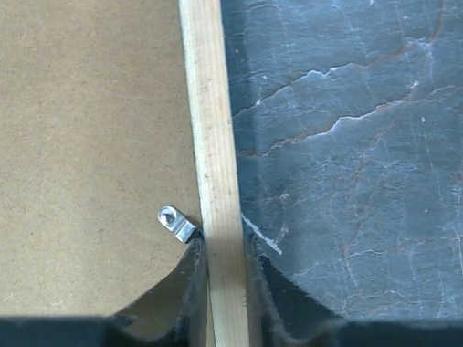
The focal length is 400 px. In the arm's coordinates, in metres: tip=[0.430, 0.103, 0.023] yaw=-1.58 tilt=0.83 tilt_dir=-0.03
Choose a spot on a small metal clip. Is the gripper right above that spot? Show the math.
Small metal clip: pixel (177, 224)
Spot straight below the gripper: (228, 246)
Gap right in the image ≈ -0.020 m
Gap up in the image ≈ 0.008 m
Image right, in the arm's axes = (cos(yaw), sin(yaw)) = (cos(-1.58), sin(-1.58)) = (-0.009, -1.000)
Image up, in the arm's axes = (-sin(yaw), cos(yaw)) = (1.000, -0.009)
Move = gap right × image right + gap up × image up = -0.020 × (-0.009, -1.000) + 0.008 × (1.000, -0.009) = (0.008, 0.020) m
New position = tip + move = (0.430, 0.103) + (0.008, 0.020) = (0.438, 0.123) m
Length of the move = √(0.008² + 0.020²) = 0.022 m
Lined up (within 0.02 m)? 0.022 ≥ 0.02, so no
